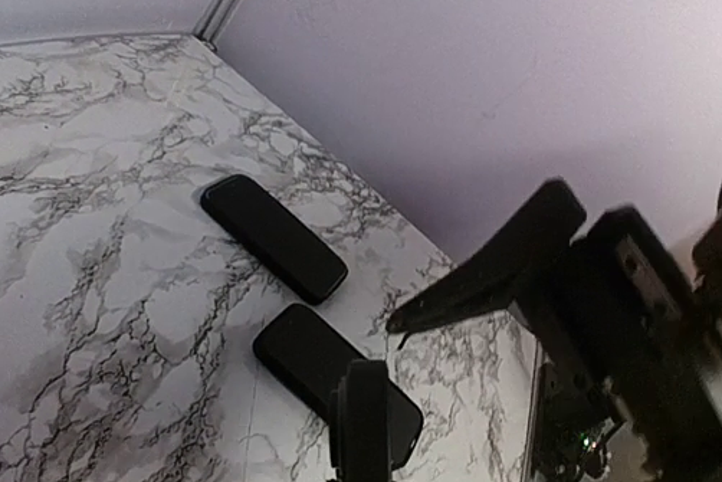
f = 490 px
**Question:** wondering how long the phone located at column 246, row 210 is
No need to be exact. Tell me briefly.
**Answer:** Roughly 15cm.

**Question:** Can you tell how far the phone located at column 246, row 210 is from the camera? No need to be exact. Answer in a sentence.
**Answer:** The camera is 45cm from the phone located at column 246, row 210.

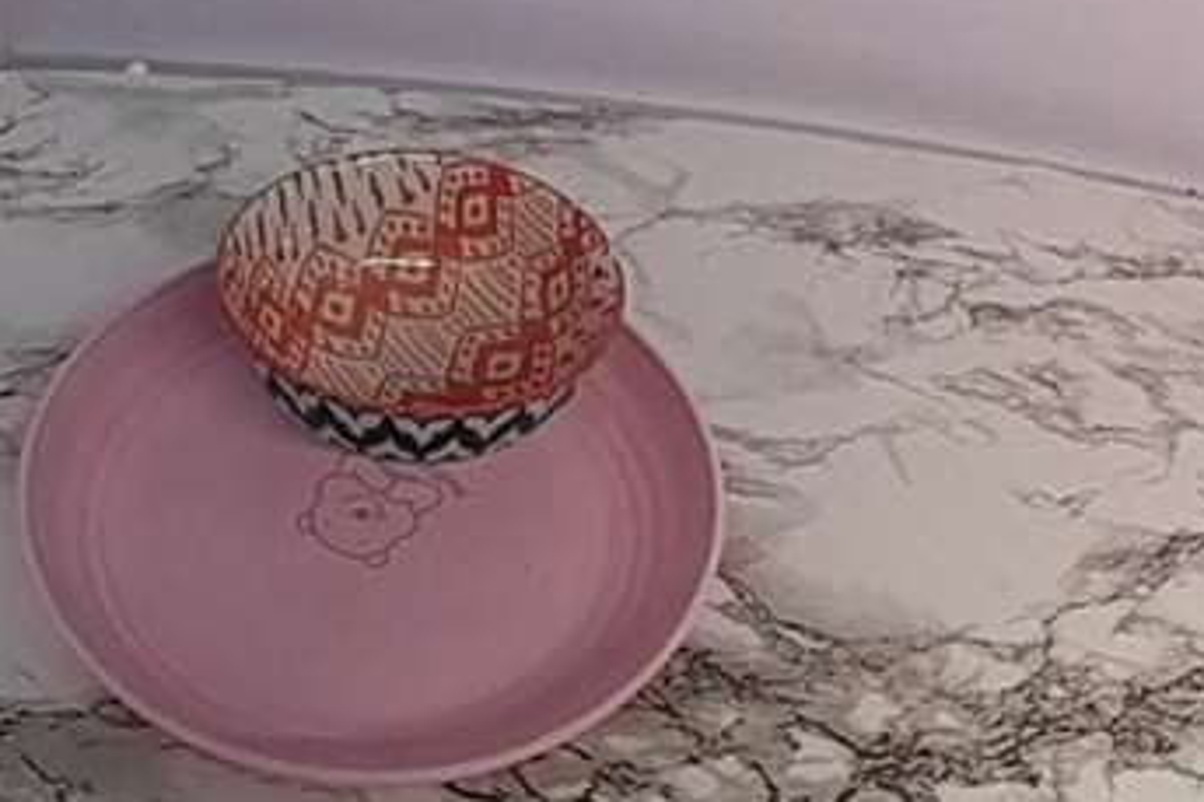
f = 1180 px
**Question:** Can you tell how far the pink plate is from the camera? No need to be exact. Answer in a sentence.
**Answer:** The camera is 32cm from the pink plate.

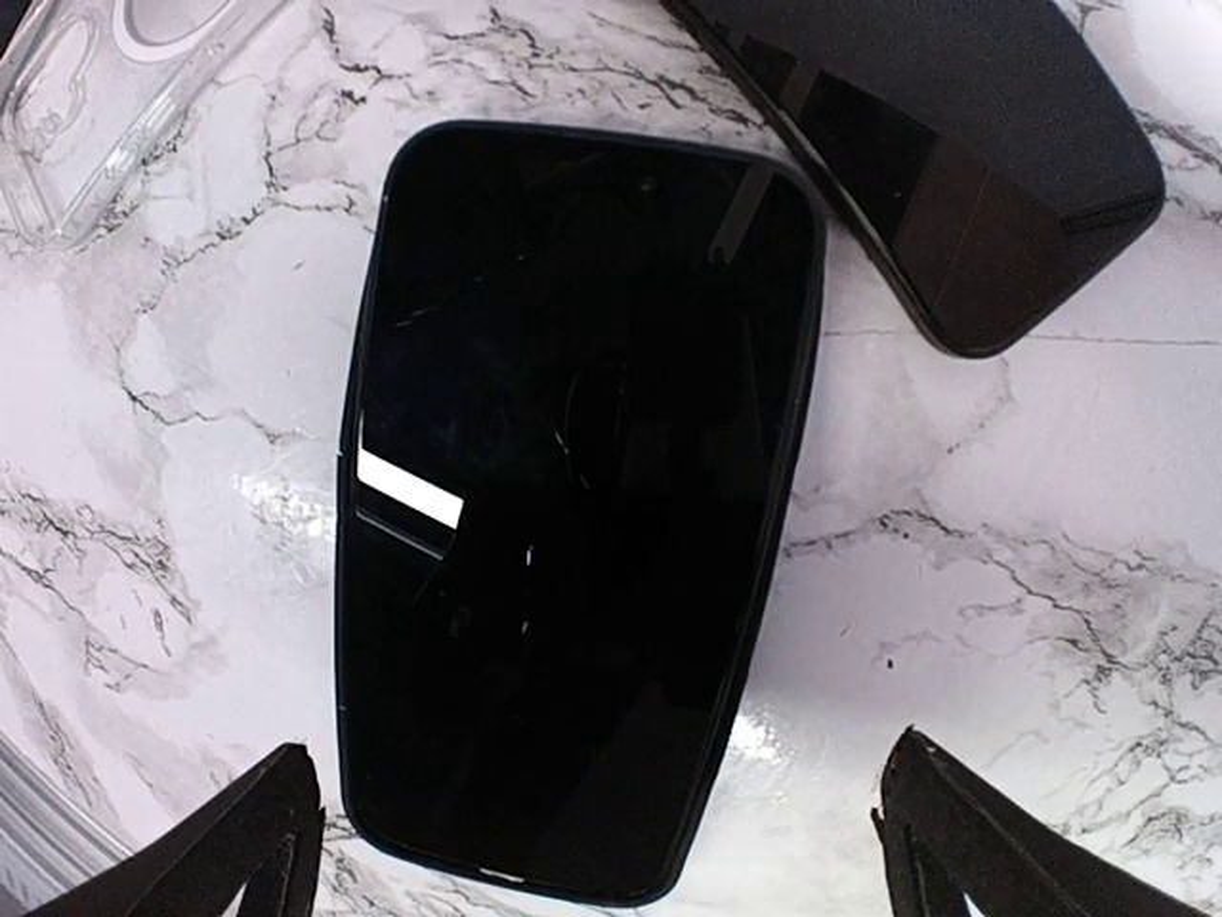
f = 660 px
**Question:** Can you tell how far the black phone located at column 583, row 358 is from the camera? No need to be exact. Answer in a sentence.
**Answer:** The camera is 10cm from the black phone located at column 583, row 358.

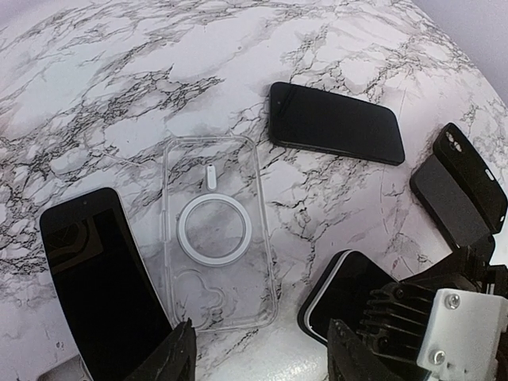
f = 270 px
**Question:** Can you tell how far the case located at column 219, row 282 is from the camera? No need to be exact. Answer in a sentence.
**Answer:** The camera is 19cm from the case located at column 219, row 282.

